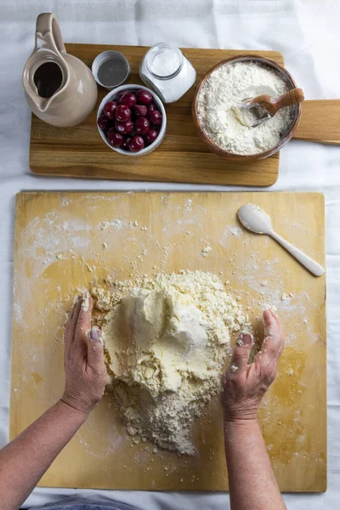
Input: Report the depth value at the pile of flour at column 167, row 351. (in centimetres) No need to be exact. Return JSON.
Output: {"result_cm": 120}
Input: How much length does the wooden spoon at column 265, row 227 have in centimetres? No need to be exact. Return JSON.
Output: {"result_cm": 18}
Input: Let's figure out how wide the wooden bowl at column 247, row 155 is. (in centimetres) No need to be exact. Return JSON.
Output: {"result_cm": 17}
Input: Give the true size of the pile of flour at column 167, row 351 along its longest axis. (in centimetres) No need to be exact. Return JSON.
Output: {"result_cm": 28}
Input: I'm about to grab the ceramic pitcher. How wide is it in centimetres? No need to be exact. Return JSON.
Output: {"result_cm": 11}
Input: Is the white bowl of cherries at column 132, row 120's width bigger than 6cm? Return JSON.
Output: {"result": true}
